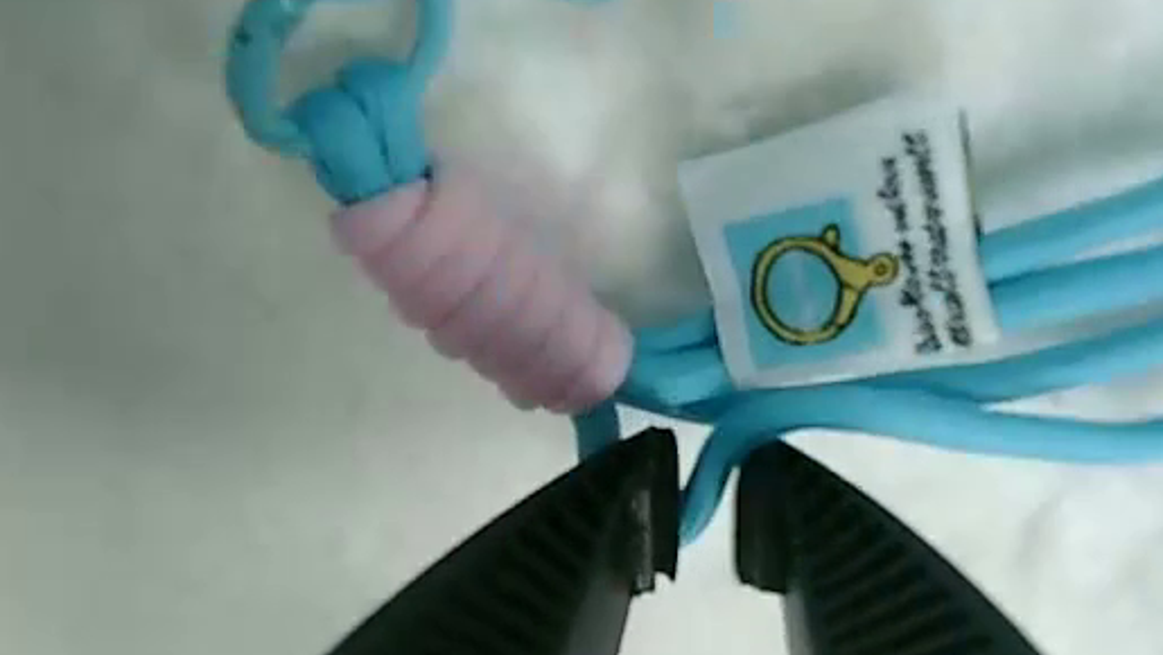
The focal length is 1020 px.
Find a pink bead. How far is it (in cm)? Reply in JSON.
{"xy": [477, 312], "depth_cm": 13.8}
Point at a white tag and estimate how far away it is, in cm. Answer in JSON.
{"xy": [838, 249], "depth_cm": 14.0}
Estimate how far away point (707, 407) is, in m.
0.156
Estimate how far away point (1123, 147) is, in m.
0.133
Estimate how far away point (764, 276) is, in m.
0.144
